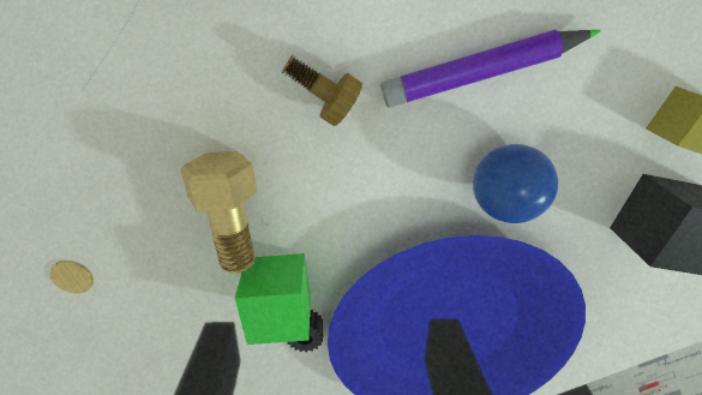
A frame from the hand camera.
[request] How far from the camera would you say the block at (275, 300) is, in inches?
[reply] 8.9 in.
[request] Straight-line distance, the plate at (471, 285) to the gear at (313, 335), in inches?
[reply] 4.1 in.
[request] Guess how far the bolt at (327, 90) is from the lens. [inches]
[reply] 7.5 in.
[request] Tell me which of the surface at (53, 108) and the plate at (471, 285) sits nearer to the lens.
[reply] The surface at (53, 108).
